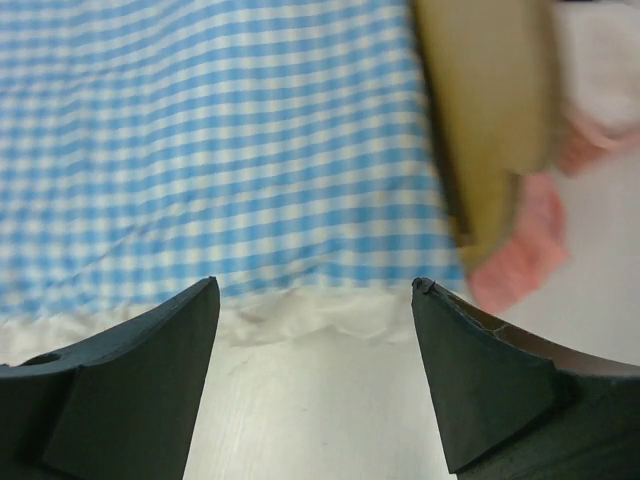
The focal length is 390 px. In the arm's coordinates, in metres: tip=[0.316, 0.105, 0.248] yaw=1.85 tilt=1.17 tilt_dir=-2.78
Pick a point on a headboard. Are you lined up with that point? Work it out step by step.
Headboard: at (490, 110)
Where the gripper would land if it went straight down: (354, 314)
Offset right in the picture ≈ 0.082 m
Offset up in the picture ≈ 0.092 m
Picture right, in the arm's axes = (cos(yaw), sin(yaw)) = (cos(1.85), sin(1.85)) = (-0.276, 0.961)
Picture up, in the arm's axes = (-sin(yaw), cos(yaw)) = (-0.961, -0.276)
Move = offset right × picture right + offset up × picture up = 0.082 × (-0.276, 0.961) + 0.092 × (-0.961, -0.276) = (-0.111, 0.053) m
New position = tip + move = (0.316, 0.105) + (-0.111, 0.053) = (0.205, 0.158) m
Distance to move = √((-0.111)² + 0.053²) = 0.123 m
Lined up (within 0.02 m)? 0.123 ≥ 0.02, so no
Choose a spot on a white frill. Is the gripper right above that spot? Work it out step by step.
White frill: at (299, 315)
Where the gripper would land if it went straight down: (354, 314)
Offset right in the picture ≈ -0.043 m
Offset up in the picture ≈ 0.001 m
Picture right, in the arm's axes = (cos(yaw), sin(yaw)) = (cos(1.85), sin(1.85)) = (-0.276, 0.961)
Picture up, in the arm's axes = (-sin(yaw), cos(yaw)) = (-0.961, -0.276)
Move = offset right × picture right + offset up × picture up = -0.043 × (-0.276, 0.961) + 0.001 × (-0.961, -0.276) = (0.011, -0.042) m
New position = tip + move = (0.316, 0.105) + (0.011, -0.042) = (0.327, 0.063) m
Distance to move = √(0.011² + (-0.042)²) = 0.043 m
Lined up (within 0.02 m)? 0.043 ≥ 0.02, so no
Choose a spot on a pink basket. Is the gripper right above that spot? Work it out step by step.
Pink basket: at (520, 250)
Where the gripper would land if it went straight down: (354, 314)
Offset right in the picture ≈ 0.139 m
Offset up in the picture ≈ 0.060 m
Picture right, in the arm's axes = (cos(yaw), sin(yaw)) = (cos(1.85), sin(1.85)) = (-0.276, 0.961)
Picture up, in the arm's axes = (-sin(yaw), cos(yaw)) = (-0.961, -0.276)
Move = offset right × picture right + offset up × picture up = 0.139 × (-0.276, 0.961) + 0.060 × (-0.961, -0.276) = (-0.096, 0.117) m
New position = tip + move = (0.316, 0.105) + (-0.096, 0.117) = (0.220, 0.222) m
Distance to move = √((-0.096)² + 0.117²) = 0.151 m
Lined up (within 0.02 m)? 0.151 ≥ 0.02, so no
